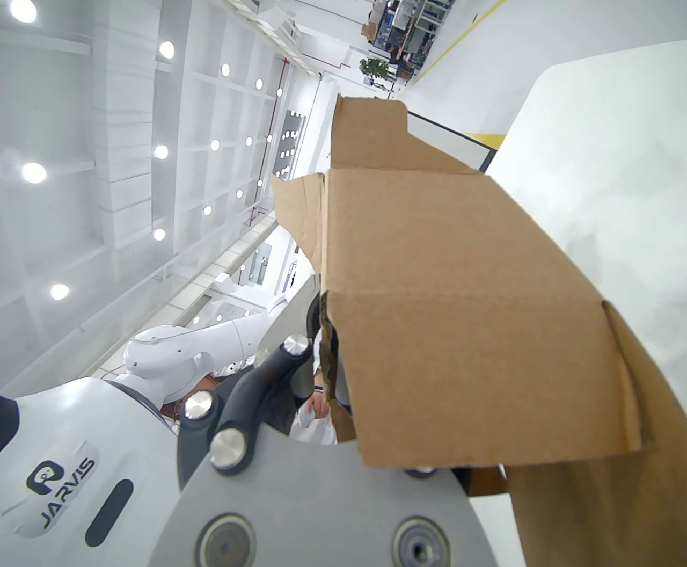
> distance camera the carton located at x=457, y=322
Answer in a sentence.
The z-distance from the camera to the carton located at x=457, y=322 is 6.2 centimetres.
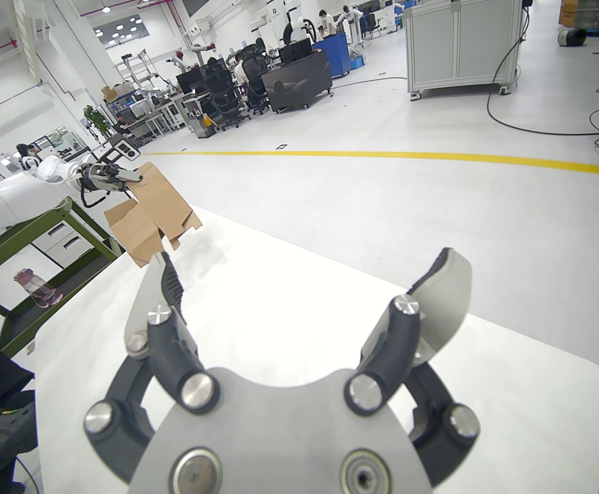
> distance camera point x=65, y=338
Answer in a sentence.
The z-distance from the camera to point x=65, y=338 is 49.7 centimetres.
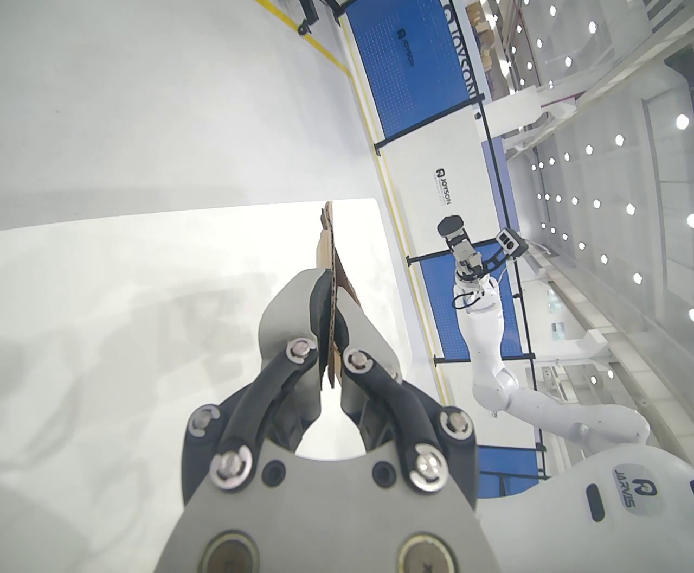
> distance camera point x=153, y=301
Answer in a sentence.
The z-distance from the camera to point x=153, y=301 is 23.4 centimetres.
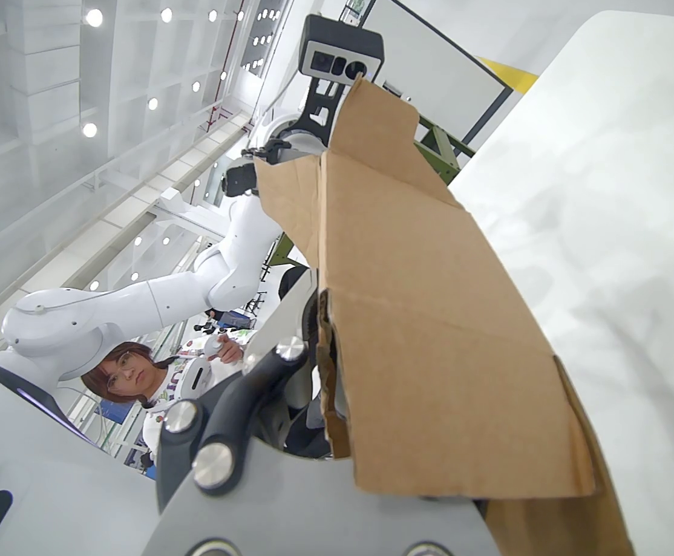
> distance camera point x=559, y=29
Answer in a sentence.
The z-distance from the camera to point x=559, y=29 is 109.3 centimetres.
